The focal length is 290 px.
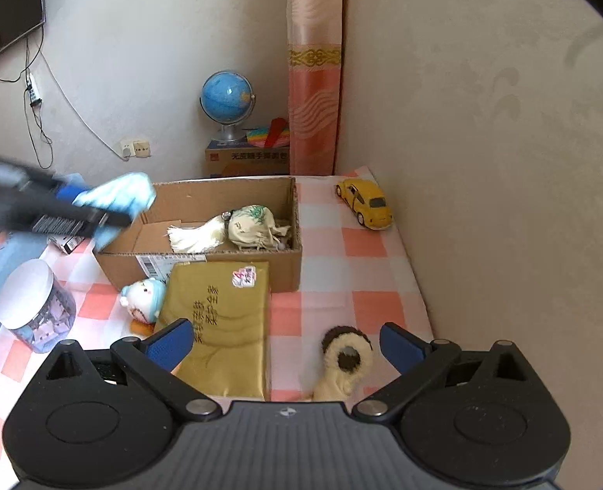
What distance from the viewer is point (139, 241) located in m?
0.362

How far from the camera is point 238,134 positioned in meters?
1.113

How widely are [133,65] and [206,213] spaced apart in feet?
3.633

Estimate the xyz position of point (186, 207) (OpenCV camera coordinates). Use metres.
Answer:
(-0.158, -0.053, 0.380)

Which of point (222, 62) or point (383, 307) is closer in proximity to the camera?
point (383, 307)

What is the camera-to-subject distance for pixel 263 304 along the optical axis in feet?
0.770

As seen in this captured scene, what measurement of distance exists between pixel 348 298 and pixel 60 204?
0.281 m

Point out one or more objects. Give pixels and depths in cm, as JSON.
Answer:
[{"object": "cardboard box", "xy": [285, 270], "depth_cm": 28.9}, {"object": "cream drawstring pouch", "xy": [255, 222], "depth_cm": 35.2}, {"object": "little blue-capped doll", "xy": [144, 300], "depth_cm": 25.1}, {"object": "yellow toy car", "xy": [365, 203], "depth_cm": 39.8}, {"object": "fuzzy brown-and-cream soft toy", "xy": [346, 359], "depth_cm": 23.7}, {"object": "gold tissue pack", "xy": [224, 320], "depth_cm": 21.9}]

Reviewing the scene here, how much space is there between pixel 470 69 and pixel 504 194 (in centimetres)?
12.2

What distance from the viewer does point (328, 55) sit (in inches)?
26.91

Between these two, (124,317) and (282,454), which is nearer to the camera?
(282,454)

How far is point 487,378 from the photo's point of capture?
0.197 feet

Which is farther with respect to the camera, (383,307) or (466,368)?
(383,307)

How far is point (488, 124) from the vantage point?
190 millimetres

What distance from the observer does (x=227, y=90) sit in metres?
0.921

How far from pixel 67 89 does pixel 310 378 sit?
1.607 metres

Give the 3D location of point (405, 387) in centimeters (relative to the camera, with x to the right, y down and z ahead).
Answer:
(2.6, 3.5, 6.3)

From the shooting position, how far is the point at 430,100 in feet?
0.929
